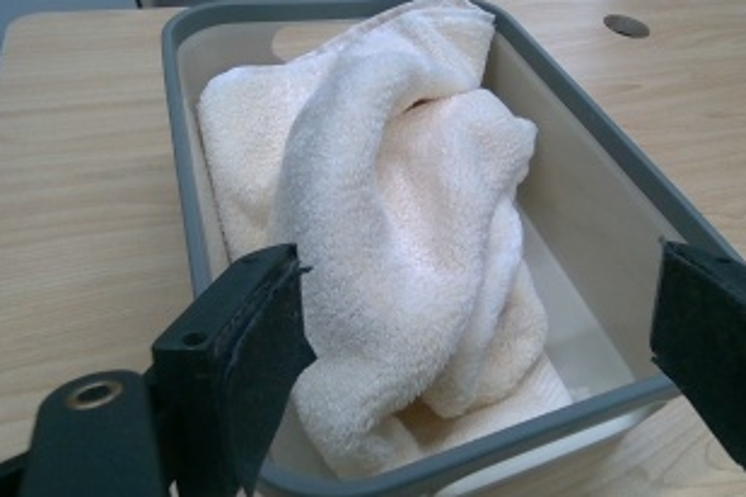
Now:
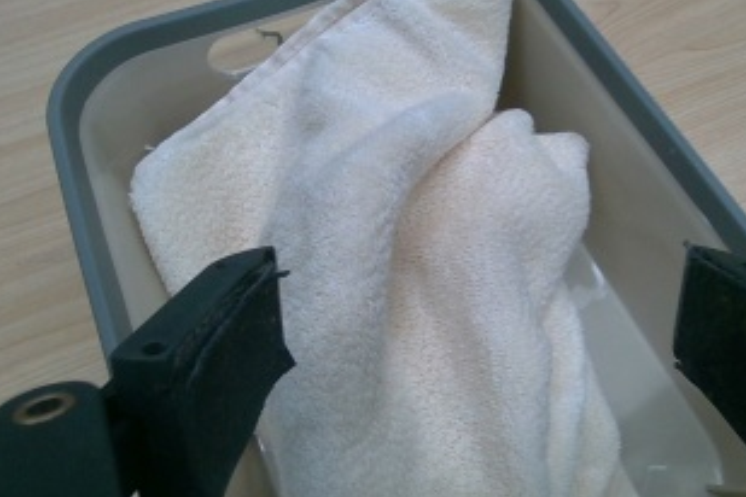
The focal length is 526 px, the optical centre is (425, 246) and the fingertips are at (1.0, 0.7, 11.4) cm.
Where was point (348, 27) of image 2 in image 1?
[375, 35]
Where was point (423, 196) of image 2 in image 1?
[412, 120]
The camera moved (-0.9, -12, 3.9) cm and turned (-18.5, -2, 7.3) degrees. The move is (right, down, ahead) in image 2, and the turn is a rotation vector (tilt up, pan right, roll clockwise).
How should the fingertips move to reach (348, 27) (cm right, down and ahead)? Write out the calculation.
In image 1: (375, 35)
Lens distortion: small
With the camera's turn undone = (375, 35) rotated by (18.5, 2, -7.3) degrees = (341, -189)
Disparity in y = -189 - 27 = -216 px
Pixels from centre = -189 - 246 = -435 px
Depth = (focal length * move down - pixels from centre * move ahead) / disparity = (526 * (-12) - (-435) * 3.9) / (-216) = (-6312 - (-1696.5)) / (-216) = -4615.5 / (-216) = 21.4 cm
Right of the camera = (x - centre x) * depth / focal length = (348 - 425) * 21.4 / 526 = -3.1 cm
Down from the camera = (y - centre y) * depth / focal length = (27 - 246) * 21.4 / 526 = -8.9 cm
From the fingertips = (right, down, depth) - fingertips = (-3.1, -8.9, 21.4) - (1.0, 0.7, 11.4) = (-4.1, -9.6, 10.0) cm
Between the fingers? no
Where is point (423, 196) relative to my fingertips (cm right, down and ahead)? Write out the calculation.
In image 1: (412, 120)
Lens distortion: small
With the camera's turn undone = (412, 120) rotated by (18.5, 2, -7.3) degrees = (400, -80)
Disparity in y = -80 - 196 = -276 px
Pixels from centre = -80 - 246 = -326 px
Depth = (focal length * move down - pixels from centre * move ahead) / disparity = (526 * (-12) - (-326) * 3.9) / (-276) = (-6312 - (-1271.4)) / (-276) = -5040.6 / (-276) = 18.3 cm
Right of the camera = (x - centre x) * depth / focal length = (423 - 425) * 18.3 / 526 = -0.1 cm
Down from the camera = (y - centre y) * depth / focal length = (196 - 246) * 18.3 / 526 = -1.7 cm
From the fingertips = (right, down, depth) - fingertips = (-0.1, -1.7, 18.3) - (1.0, 0.7, 11.4) = (-1.1, -2.4, 6.9) cm
Between the fingers? no
